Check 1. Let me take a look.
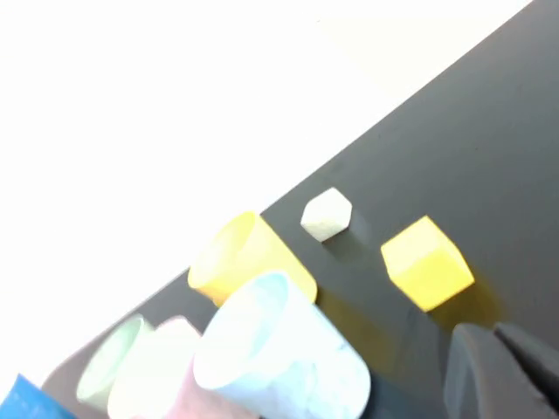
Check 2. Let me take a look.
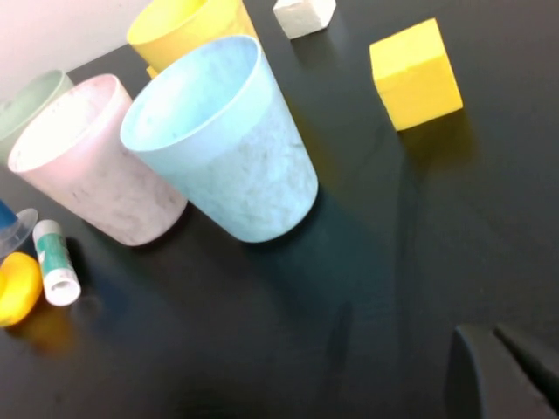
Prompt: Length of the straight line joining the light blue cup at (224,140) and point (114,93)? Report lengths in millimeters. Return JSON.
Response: {"value_mm": 89}

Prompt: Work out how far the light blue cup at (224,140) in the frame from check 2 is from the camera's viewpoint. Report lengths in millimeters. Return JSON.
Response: {"value_mm": 205}

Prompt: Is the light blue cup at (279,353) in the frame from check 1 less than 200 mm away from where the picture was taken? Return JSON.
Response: {"value": false}

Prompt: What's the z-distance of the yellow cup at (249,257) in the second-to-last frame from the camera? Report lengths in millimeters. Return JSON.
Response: {"value_mm": 344}

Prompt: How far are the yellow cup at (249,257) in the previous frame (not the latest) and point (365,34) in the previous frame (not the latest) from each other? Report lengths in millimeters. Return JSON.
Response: {"value_mm": 266}

